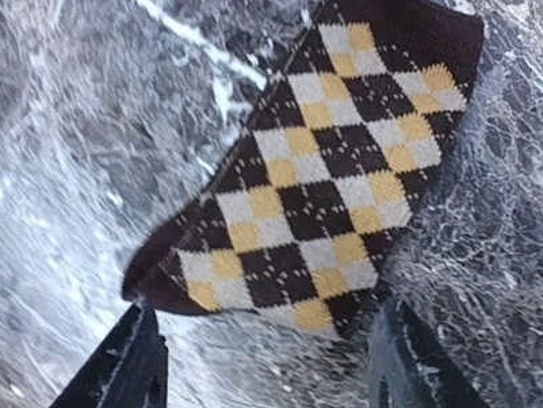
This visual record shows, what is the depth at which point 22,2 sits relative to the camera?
8.62 inches

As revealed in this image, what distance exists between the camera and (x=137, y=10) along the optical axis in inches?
8.42

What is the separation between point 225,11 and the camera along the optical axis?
0.212 meters

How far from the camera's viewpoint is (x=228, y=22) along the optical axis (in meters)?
0.210
